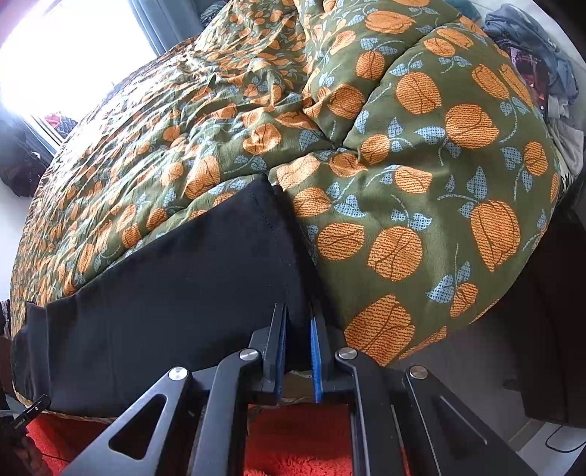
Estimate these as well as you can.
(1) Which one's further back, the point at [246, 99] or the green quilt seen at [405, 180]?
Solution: point at [246, 99]
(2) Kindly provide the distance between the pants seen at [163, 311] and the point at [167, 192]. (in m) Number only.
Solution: 0.129
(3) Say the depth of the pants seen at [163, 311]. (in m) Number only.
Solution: 0.156
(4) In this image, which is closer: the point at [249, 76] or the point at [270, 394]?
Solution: point at [270, 394]
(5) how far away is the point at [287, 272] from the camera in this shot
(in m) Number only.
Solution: 0.129
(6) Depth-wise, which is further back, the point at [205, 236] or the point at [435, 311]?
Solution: point at [205, 236]
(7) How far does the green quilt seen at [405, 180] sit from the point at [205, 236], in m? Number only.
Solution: 0.155
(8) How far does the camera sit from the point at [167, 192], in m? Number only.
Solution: 0.219
